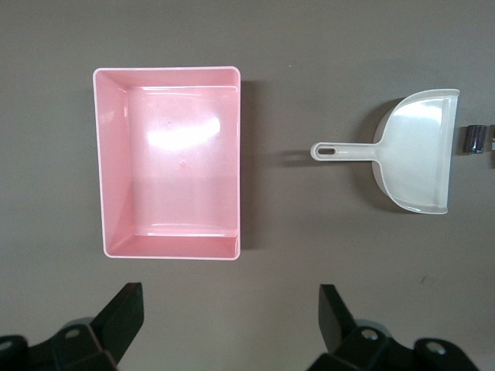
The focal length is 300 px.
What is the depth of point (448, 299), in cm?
61.6
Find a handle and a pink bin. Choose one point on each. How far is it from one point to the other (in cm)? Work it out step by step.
Handle: pixel (322, 151), depth ≈ 58.7 cm
Pink bin: pixel (168, 121), depth ≈ 58.9 cm
Difference in the image plane ≈ 30.6 cm
Depth difference = 58.9 − 58.7 = 0.2 cm
Total distance = √(difference in the image plane² + depth difference²) = √(30.6² + 0.2²) = 30.6 cm
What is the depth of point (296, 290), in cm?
62.4
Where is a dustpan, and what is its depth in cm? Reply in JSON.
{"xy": [410, 151], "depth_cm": 57.6}
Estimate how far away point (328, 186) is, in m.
0.596
